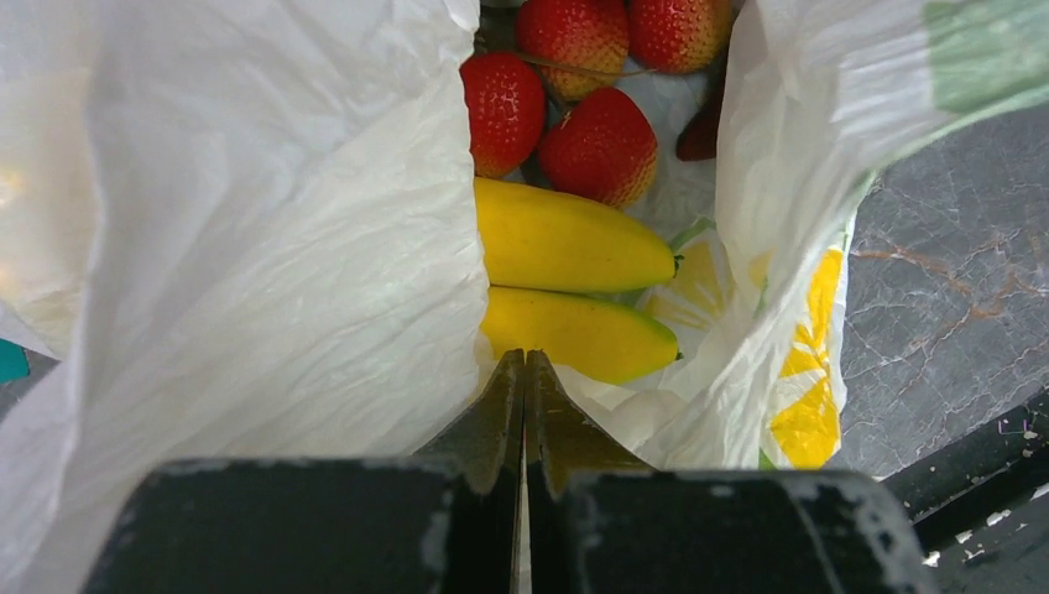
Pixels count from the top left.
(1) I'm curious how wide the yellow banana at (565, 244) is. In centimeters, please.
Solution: 2.9 centimeters
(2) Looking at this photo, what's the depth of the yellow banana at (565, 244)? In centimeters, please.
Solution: 16.0 centimeters
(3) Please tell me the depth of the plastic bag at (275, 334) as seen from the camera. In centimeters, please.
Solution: 15.5 centimeters
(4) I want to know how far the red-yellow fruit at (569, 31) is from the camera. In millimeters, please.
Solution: 171 millimeters
